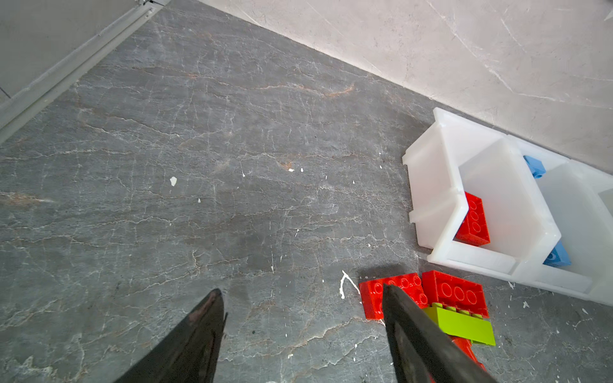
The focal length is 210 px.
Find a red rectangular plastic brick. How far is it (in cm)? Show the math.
Pixel: (448, 290)
Edge pixels: (422, 285), (485, 299)
Apparent span = sqrt((485 - 422)**2 + (299 - 285)**2) = 65 px
Actual span ~ 7.1 cm
Distance from the camera = focal length * actual span / apparent span = 210 * 7.1 / 65 = 22.9 cm
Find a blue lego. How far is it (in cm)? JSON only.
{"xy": [535, 162], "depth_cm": 31.7}
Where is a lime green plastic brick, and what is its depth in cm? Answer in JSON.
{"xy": [458, 325], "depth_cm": 20.7}
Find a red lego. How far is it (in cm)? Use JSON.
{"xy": [473, 234], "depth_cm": 28.0}
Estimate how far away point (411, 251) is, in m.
0.27
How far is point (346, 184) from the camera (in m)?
0.29
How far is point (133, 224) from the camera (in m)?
0.20
